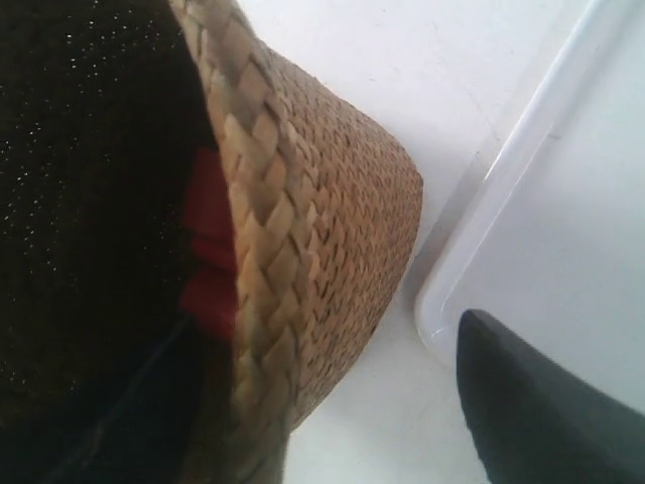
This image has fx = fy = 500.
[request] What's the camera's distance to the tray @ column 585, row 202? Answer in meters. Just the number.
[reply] 0.278
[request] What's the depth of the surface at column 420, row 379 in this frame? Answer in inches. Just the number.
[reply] 12.3
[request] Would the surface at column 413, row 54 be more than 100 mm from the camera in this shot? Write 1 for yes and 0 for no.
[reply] 1
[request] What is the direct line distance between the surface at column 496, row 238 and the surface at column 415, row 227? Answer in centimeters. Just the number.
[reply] 4.7
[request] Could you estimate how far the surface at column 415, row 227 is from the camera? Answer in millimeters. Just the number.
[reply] 301
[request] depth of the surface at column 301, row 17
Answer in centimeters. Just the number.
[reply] 34.4
